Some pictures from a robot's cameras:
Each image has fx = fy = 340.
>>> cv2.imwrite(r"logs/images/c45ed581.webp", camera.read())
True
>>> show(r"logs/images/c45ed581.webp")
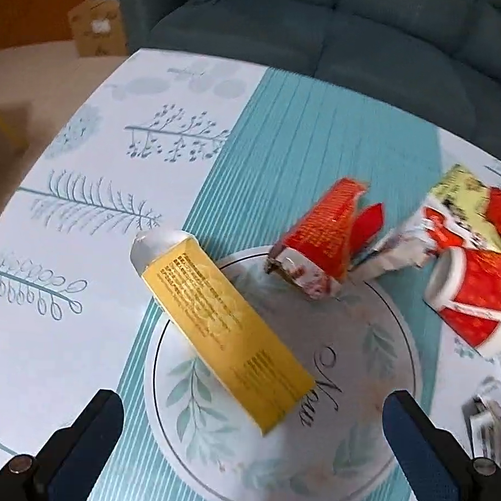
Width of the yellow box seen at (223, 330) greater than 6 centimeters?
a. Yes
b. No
b
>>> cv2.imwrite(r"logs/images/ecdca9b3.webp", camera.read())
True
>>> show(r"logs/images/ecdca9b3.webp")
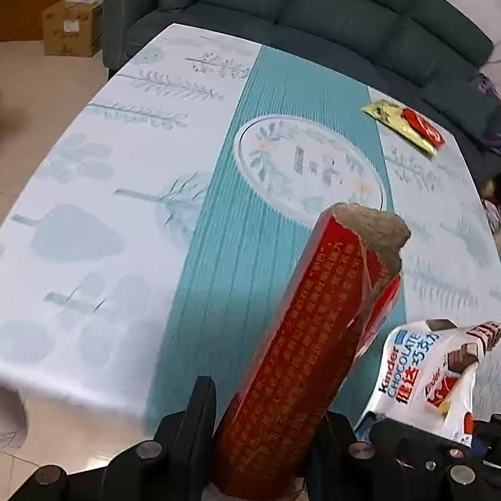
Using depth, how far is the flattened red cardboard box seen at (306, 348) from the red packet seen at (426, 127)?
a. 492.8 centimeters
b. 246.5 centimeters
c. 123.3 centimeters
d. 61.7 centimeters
d
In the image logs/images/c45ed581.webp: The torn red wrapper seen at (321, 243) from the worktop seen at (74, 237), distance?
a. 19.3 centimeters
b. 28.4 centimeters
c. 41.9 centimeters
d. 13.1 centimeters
a
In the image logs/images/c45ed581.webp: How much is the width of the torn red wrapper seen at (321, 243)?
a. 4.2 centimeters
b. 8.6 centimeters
a
